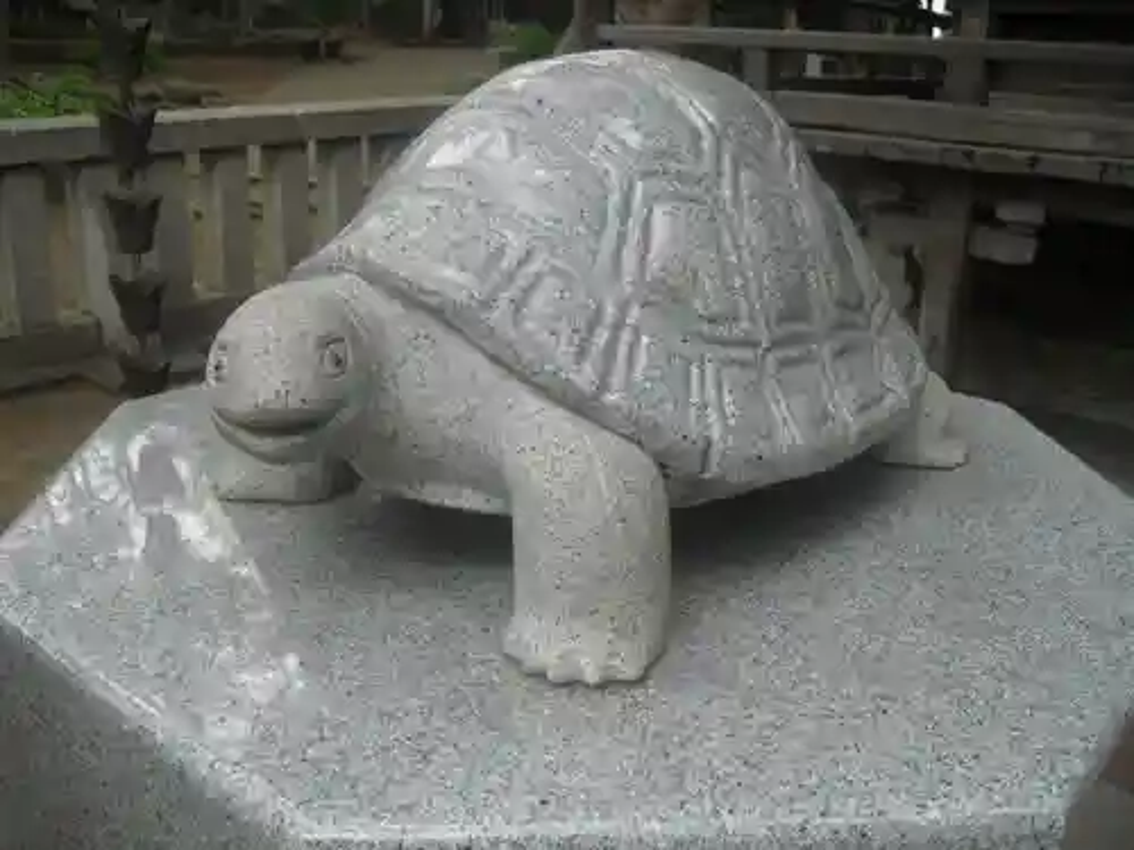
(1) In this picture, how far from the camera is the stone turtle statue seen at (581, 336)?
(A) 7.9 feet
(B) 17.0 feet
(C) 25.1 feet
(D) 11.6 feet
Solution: A
